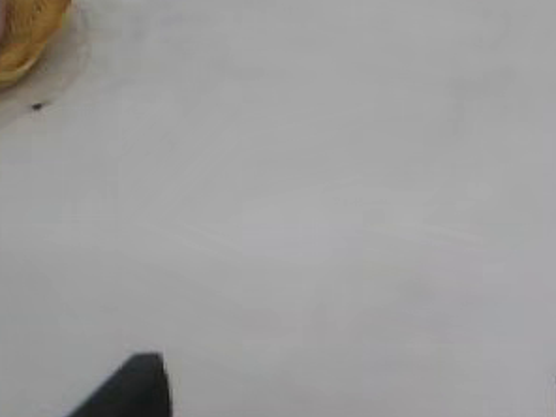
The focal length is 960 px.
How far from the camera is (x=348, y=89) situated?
0.485 meters

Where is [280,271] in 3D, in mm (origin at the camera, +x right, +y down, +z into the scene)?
(1, 27, 418)

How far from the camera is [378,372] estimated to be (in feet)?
1.257

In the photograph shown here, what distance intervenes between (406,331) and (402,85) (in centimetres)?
14.4

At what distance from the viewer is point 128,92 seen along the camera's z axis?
49.7 centimetres

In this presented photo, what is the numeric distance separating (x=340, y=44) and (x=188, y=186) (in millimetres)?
120

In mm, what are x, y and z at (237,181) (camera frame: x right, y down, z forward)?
(-19, -13, 453)

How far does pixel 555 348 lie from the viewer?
382 millimetres

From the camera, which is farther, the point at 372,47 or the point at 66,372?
the point at 372,47

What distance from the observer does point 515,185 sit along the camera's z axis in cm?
43.6

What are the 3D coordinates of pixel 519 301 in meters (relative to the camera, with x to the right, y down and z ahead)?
(0.101, 0.039, 0.397)

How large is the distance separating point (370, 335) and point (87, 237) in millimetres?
136

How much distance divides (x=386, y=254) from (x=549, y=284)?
7.1 centimetres

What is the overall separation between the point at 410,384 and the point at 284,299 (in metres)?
0.066

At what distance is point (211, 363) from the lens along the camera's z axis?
1.292ft

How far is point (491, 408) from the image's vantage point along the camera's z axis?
36.9 centimetres

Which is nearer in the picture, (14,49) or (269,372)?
(269,372)

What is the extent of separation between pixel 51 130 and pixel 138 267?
0.099 meters

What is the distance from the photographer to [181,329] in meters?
0.405

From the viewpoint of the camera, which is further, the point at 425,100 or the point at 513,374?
the point at 425,100

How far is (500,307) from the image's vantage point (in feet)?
1.301
